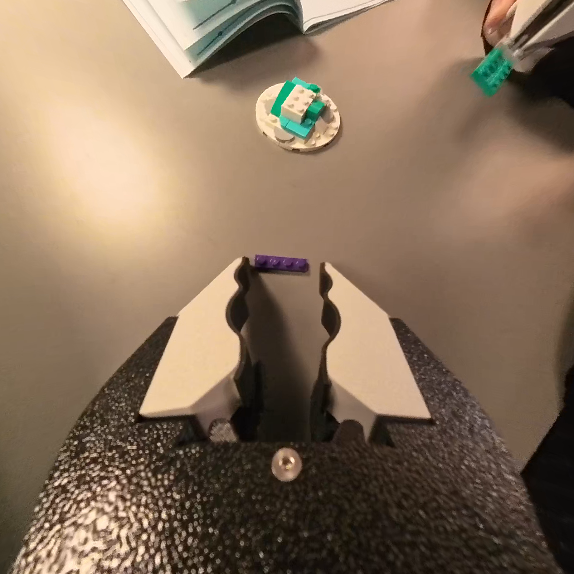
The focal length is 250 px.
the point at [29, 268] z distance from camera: 13.7 cm
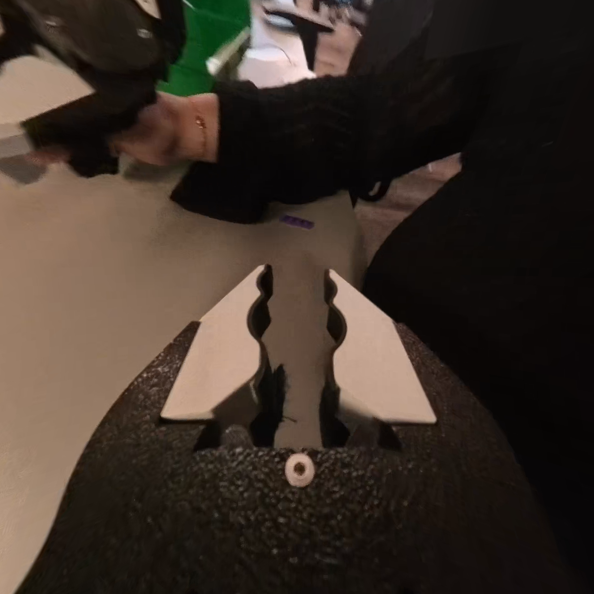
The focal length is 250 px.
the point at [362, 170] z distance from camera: 29.0 cm
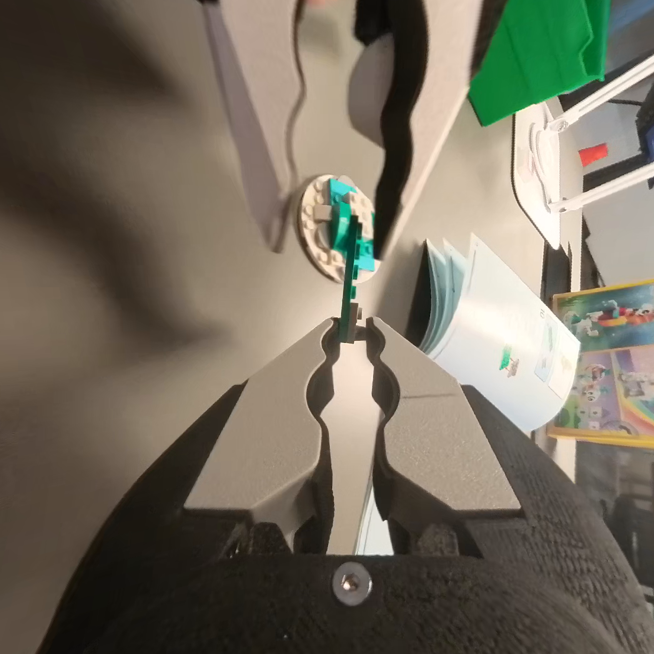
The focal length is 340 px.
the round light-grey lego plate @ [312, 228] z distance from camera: 18.8 cm
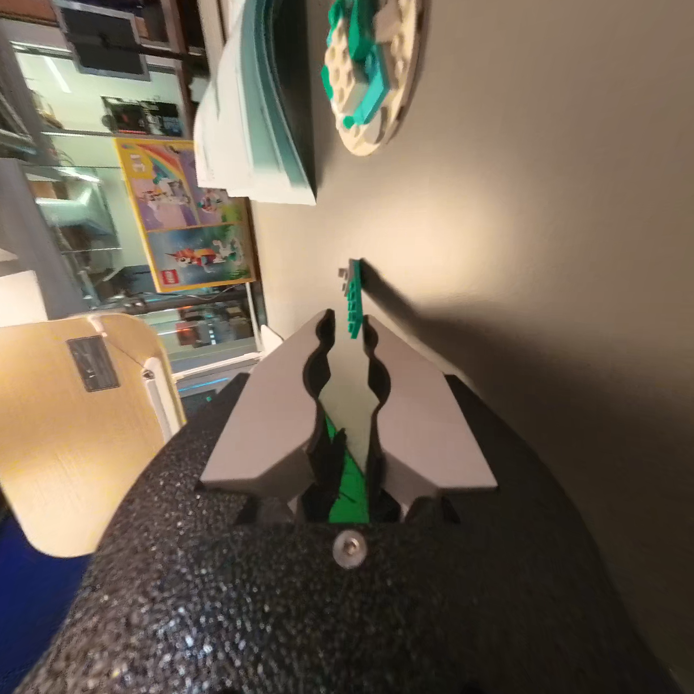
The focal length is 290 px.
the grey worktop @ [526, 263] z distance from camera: 8.5 cm
